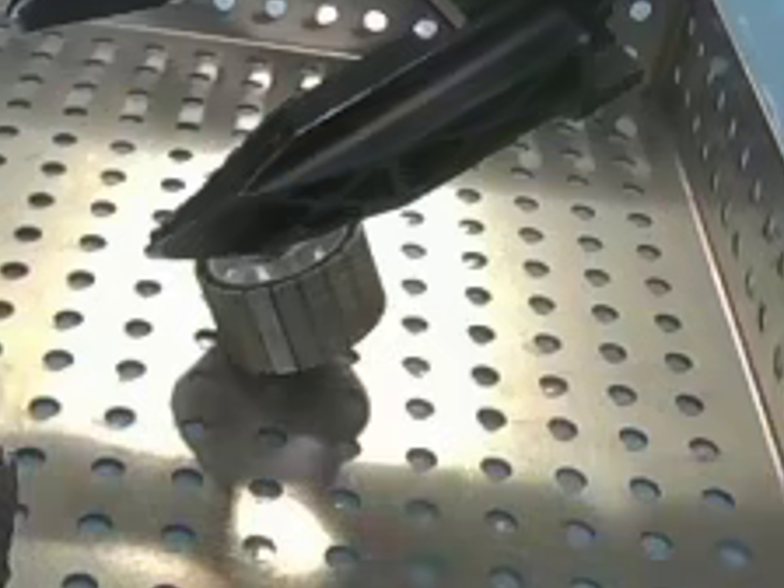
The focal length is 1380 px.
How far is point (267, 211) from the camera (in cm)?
22.8
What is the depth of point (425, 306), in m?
0.300
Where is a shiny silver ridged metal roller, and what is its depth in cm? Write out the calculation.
Pixel: (295, 309)
Edges: (214, 325), (381, 286)
Apparent span = √((381 - 214)² + (325 - 286)²) = 171 px
True span ≈ 3.4 cm
Distance = focal length × true span / apparent span = 1380 × 3.4 / 171 = 27.4 cm
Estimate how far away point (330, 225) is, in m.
0.235
